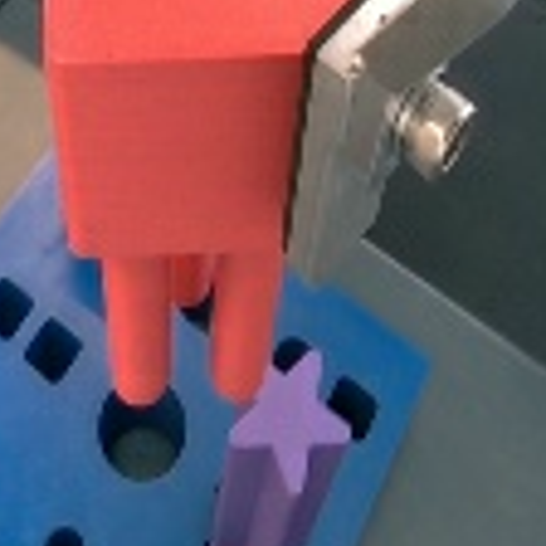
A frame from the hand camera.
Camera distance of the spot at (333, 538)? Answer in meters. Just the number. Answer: 0.36
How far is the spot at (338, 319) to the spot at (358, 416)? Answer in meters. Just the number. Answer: 0.04
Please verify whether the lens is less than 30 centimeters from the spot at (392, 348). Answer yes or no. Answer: no
